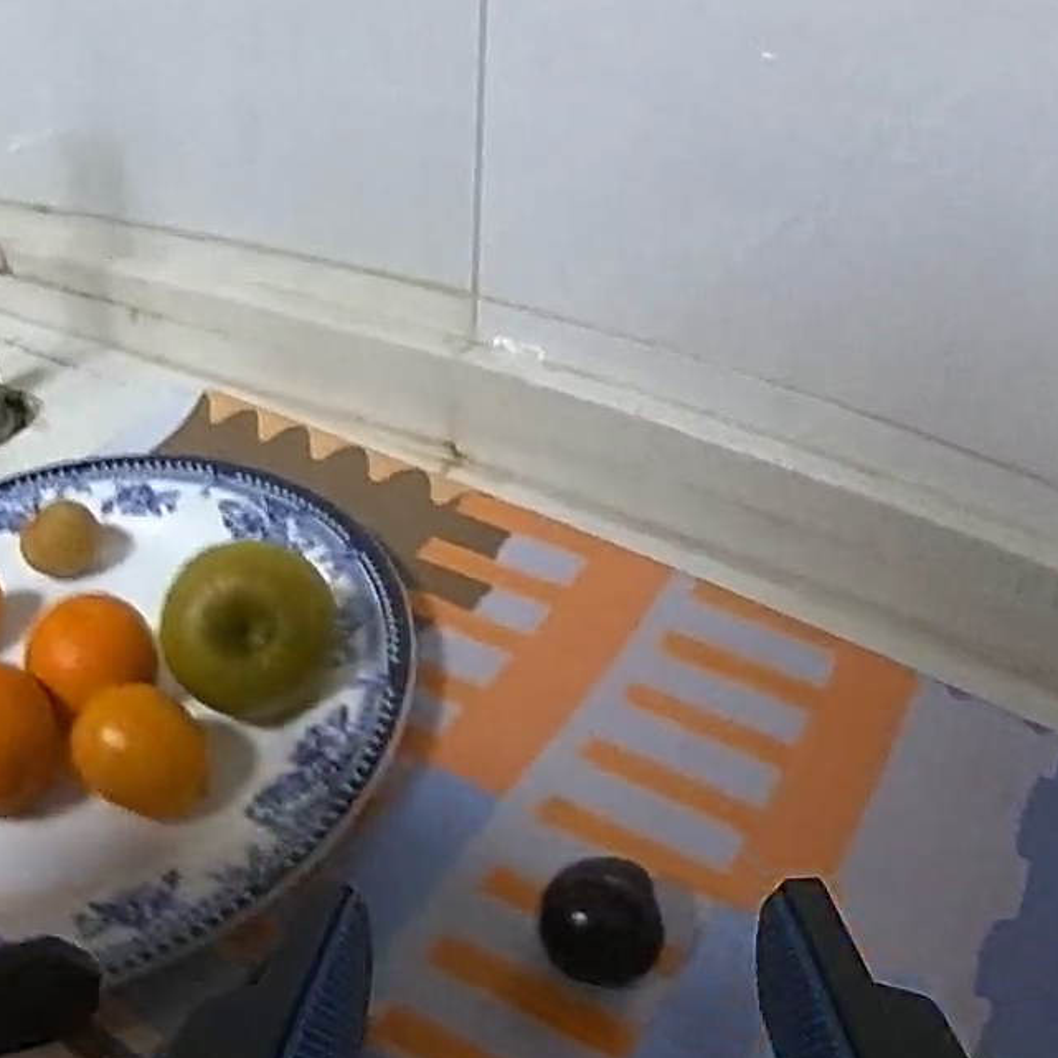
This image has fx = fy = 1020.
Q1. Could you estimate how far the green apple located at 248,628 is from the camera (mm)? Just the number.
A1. 257

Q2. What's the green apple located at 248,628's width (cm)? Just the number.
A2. 4.9

